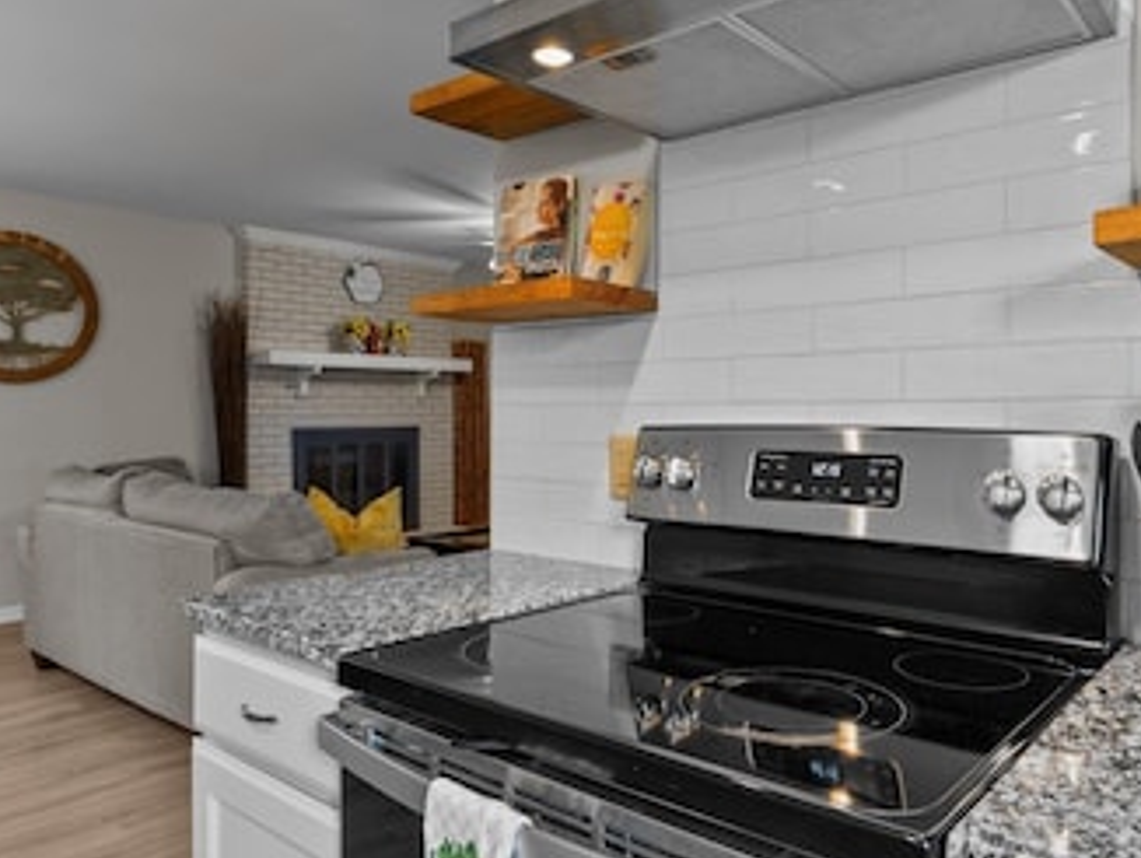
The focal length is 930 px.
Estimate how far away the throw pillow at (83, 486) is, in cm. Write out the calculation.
Endpoints: (44, 484), (120, 494)
True size ~ 32.8 cm
Size in pixels = sqrt((120 - 44)**2 + (494 - 484)**2) = 77 px
Distance from the camera = focal length * true size / size in pixels = 930 * 32.8 / 77 = 396.2 cm
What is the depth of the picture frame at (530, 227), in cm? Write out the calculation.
Endpoints: (535, 177), (535, 278)
True size ~ 20.3 cm
Size in pixels = 278 - 177 = 101 px
Distance from the camera = focal length * true size / size in pixels = 930 * 20.3 / 101 = 186.9 cm
